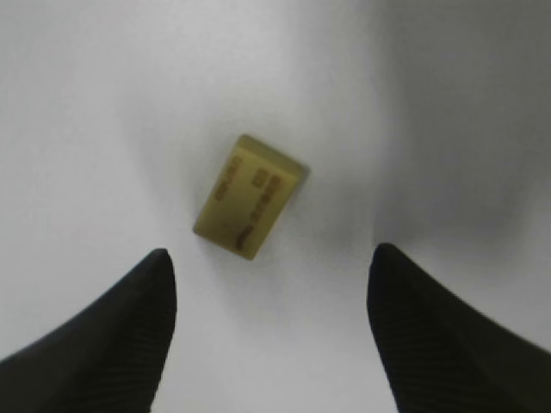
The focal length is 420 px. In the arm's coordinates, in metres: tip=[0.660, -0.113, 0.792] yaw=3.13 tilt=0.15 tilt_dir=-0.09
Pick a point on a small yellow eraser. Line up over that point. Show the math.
Small yellow eraser: at (250, 194)
Going straight down, the gripper lands at: (277, 263)
Error right in the picture ≈ -0.007 m
Error up in the picture ≈ 0.023 m
Picture right, in the arm's axes = (cos(yaw), sin(yaw)) = (cos(3.13), sin(3.13)) = (-1.000, 0.012)
Picture up, in the arm's axes = (-sin(yaw), cos(yaw)) = (-0.012, -1.000)
Move = error right × picture right + error up × picture up = -0.007 × (-1.000, 0.012) + 0.023 × (-0.012, -1.000) = (0.007, -0.023) m
New position = tip + move = (0.660, -0.113) + (0.007, -0.023) = (0.667, -0.136) m
Distance to move = √(0.007² + (-0.023)²) = 0.024 m
Lined up before the move (within 0.02 m)? 0.024 ≥ 0.02, so no
